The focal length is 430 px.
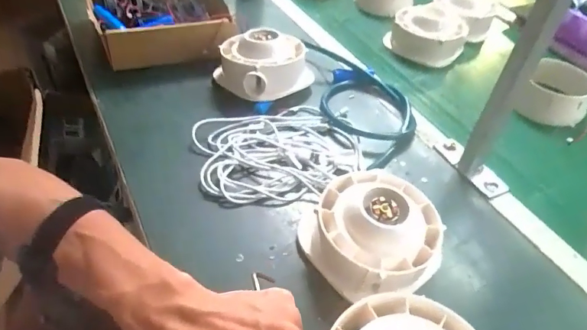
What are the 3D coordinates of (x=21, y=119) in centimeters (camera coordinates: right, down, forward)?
(-89.1, -14.9, 140.8)

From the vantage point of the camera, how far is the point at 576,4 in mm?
829

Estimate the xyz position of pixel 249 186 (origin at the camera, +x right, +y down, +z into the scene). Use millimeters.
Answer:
(-55, 26, 533)

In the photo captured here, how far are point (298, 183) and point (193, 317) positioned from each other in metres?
0.288

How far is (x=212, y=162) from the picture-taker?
54.3cm

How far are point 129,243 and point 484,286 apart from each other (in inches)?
14.16

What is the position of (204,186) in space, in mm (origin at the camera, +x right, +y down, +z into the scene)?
(-110, 26, 529)

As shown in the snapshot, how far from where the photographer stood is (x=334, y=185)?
47.6 centimetres

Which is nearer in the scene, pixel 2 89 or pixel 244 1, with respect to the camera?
pixel 244 1

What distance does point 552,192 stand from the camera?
57.3 cm

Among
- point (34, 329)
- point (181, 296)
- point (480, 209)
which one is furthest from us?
point (34, 329)

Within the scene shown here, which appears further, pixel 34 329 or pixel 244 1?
pixel 244 1

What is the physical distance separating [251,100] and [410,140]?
0.241m

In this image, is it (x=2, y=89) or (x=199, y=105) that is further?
(x=2, y=89)

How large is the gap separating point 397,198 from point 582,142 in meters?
0.405

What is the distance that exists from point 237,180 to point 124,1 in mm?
496

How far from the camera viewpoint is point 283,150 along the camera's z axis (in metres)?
0.577

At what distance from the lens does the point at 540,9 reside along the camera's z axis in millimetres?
420

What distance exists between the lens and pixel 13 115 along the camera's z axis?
1395mm

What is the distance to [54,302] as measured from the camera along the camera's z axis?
811mm

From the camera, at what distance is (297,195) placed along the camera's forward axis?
0.532m

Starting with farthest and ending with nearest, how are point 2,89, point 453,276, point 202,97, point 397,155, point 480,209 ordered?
point 2,89, point 202,97, point 397,155, point 480,209, point 453,276

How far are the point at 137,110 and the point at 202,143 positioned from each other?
131 millimetres
